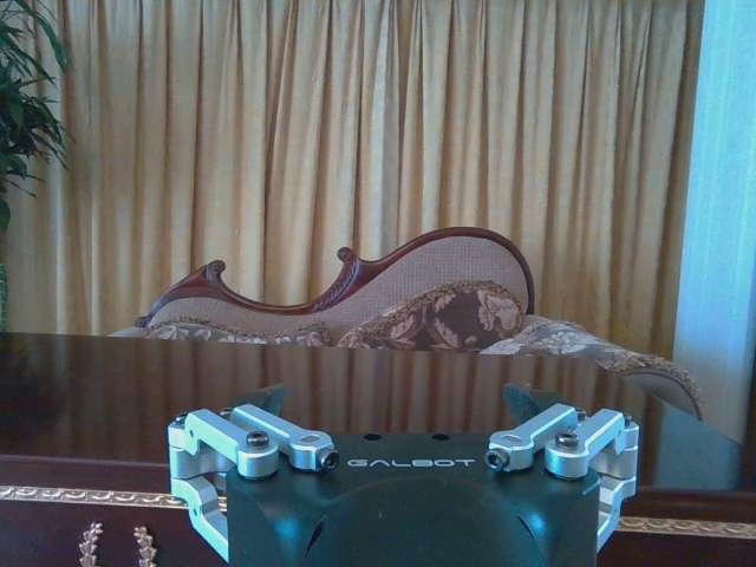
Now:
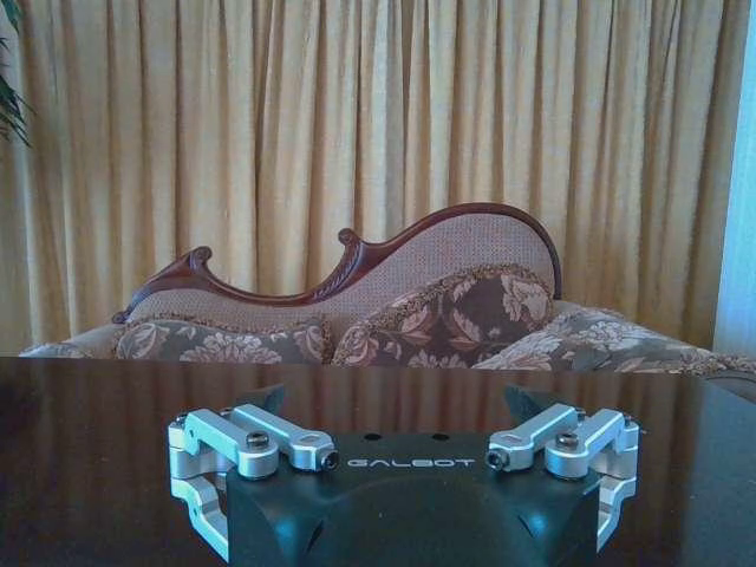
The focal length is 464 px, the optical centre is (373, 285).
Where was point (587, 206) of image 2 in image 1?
[564, 231]
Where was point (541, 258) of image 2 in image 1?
[516, 276]
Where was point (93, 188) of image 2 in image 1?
[119, 206]
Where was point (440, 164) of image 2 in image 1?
[431, 191]
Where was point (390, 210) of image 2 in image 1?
[385, 232]
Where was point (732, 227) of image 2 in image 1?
[687, 253]
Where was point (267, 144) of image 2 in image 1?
[276, 170]
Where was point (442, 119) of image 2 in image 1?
[433, 151]
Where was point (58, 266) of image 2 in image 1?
[83, 275]
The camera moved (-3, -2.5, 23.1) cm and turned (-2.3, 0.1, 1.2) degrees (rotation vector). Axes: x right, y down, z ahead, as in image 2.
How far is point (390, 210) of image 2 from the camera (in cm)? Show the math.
Match in image 1: (385, 232)
Lens distortion: small
Corrected for the turn = (385, 232) rotated by (2.3, -0.1, -1.2) degrees = (383, 213)
Disparity in x = 383 - 390 = -7 px, too small to triangulate
Estimated depth ≈ 222.3 cm
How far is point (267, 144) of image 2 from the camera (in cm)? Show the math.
Match in image 1: (276, 170)
Lens distortion: small
Corrected for the turn = (276, 170) rotated by (2.3, -0.1, -1.2) degrees = (271, 152)
Disparity in y = 152 - 144 = 8 px, too small to triangulate
Estimated depth ≈ 223.0 cm
